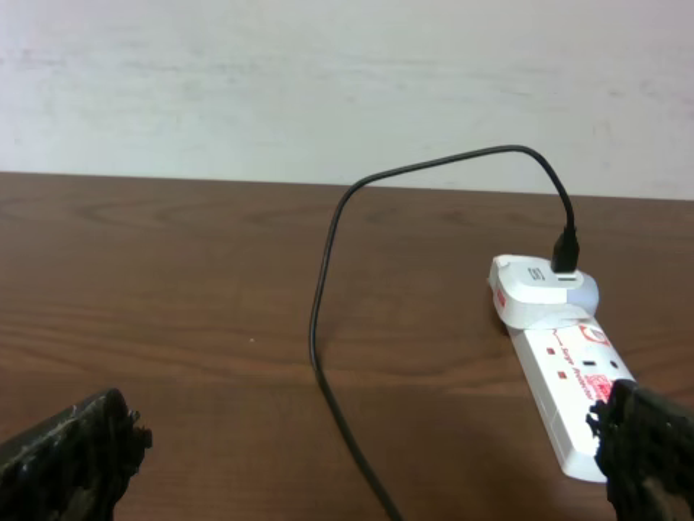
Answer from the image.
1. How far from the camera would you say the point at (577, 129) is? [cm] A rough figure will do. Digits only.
56
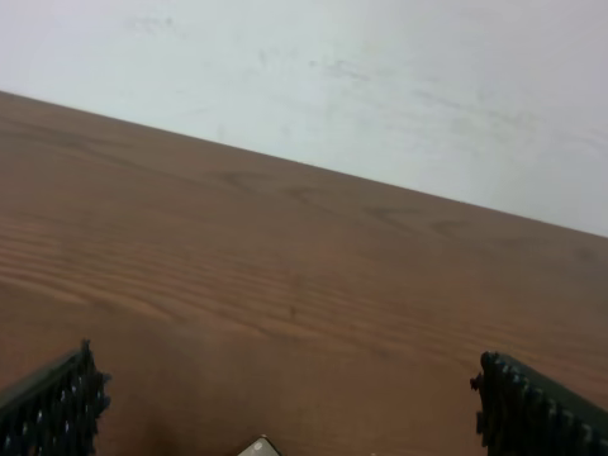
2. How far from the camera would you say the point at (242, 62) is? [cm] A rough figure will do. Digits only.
54
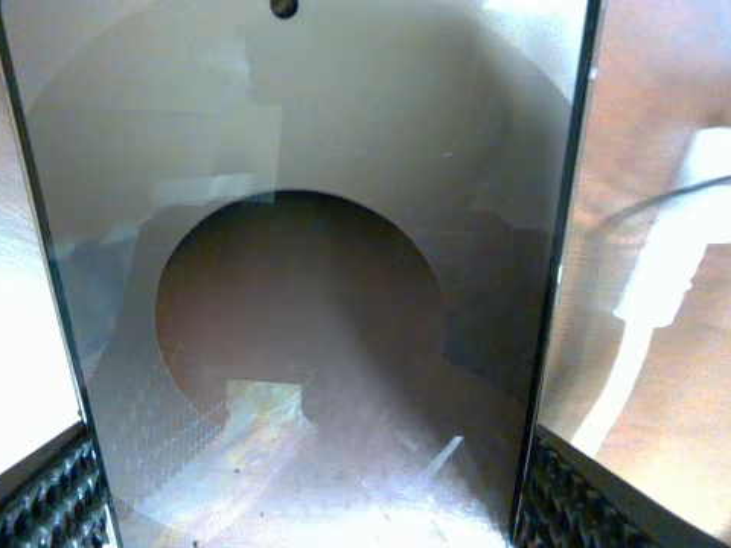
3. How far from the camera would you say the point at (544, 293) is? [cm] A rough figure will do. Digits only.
8
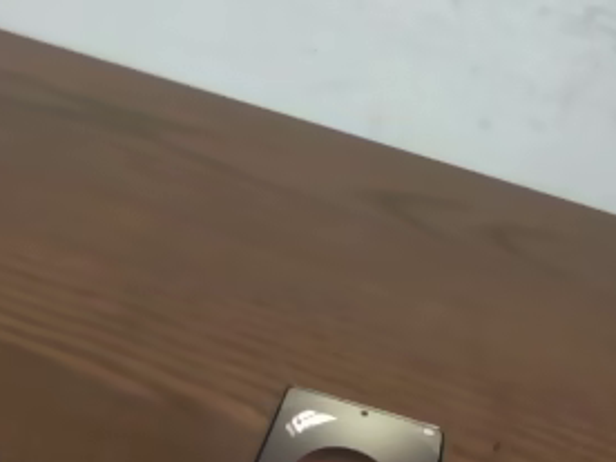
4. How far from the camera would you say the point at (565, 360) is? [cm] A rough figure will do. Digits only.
41
